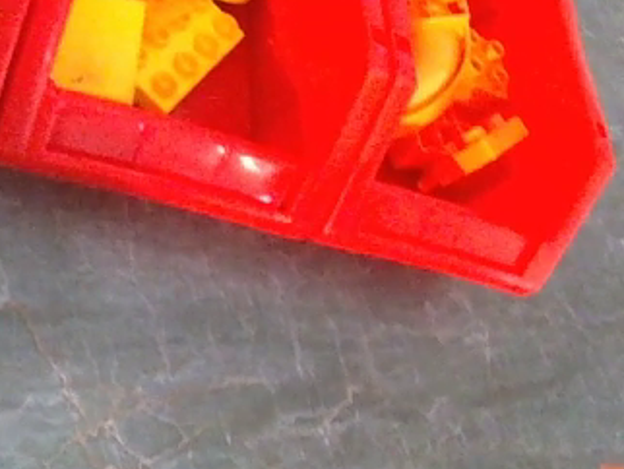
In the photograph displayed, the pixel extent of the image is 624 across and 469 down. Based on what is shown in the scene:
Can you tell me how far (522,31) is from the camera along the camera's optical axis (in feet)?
1.23

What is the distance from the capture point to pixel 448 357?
346 millimetres

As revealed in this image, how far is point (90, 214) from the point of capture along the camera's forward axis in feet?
0.87

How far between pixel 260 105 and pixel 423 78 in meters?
0.07

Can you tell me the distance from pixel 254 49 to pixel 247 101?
25mm

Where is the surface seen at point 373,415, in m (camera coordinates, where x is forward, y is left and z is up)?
(0.309, -0.024, -0.072)

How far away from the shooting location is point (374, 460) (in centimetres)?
30.2

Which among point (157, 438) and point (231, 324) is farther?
point (231, 324)

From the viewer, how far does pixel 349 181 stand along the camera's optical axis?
0.911ft

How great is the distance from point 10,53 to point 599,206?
0.36m

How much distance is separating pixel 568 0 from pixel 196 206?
8.43 inches

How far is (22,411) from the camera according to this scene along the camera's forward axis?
22.8 centimetres

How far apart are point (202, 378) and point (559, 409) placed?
0.628ft

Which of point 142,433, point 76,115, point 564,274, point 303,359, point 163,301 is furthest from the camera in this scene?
point 564,274

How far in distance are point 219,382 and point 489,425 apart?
0.14m

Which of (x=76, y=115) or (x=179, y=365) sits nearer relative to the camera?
(x=76, y=115)

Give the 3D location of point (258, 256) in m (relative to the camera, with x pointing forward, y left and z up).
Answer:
(0.304, 0.022, -0.009)

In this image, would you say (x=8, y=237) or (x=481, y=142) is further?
(x=481, y=142)

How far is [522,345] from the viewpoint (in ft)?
1.24

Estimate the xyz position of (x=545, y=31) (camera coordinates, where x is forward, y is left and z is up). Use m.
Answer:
(0.364, -0.107, 0.094)

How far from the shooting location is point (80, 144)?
0.765 ft

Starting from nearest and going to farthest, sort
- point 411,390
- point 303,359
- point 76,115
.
point 76,115, point 303,359, point 411,390

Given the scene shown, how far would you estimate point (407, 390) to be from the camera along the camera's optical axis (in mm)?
325
